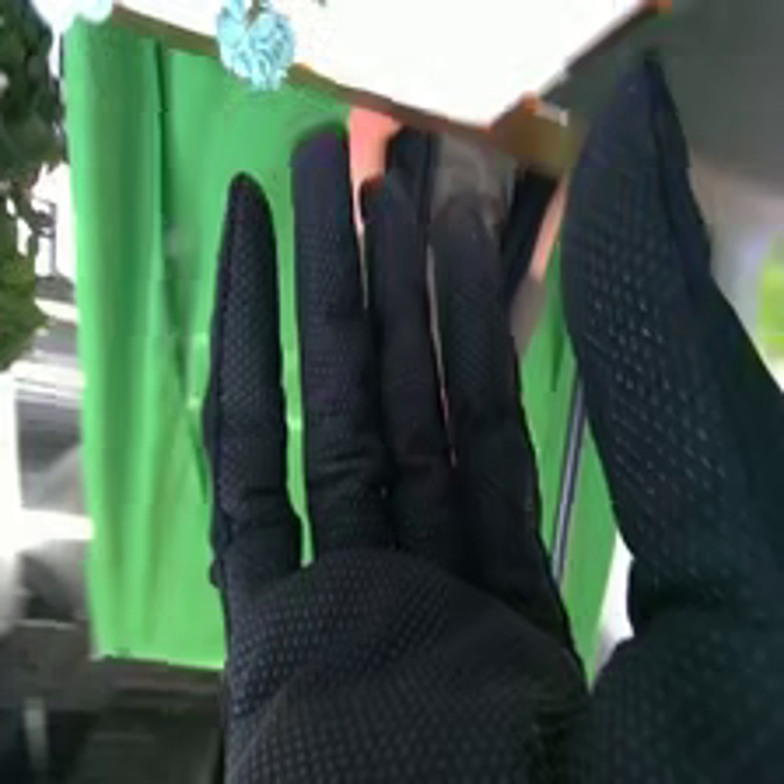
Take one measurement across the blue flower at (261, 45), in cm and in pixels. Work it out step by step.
True size: about 4.1 cm
Edges: (218, 45), (292, 45)
Size in the image = 292 - 218 = 74 px
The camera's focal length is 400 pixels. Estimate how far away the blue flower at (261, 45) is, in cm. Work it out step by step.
Depth = focal length * true size / size in the image = 400 * 4.1 / 74 = 22.2 cm
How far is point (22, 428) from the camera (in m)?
3.189
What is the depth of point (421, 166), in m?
0.757
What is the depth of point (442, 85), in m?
0.276
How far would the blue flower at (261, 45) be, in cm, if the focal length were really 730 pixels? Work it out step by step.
Depth = focal length * true size / size in the image = 730 * 4.1 / 74 = 40.4 cm
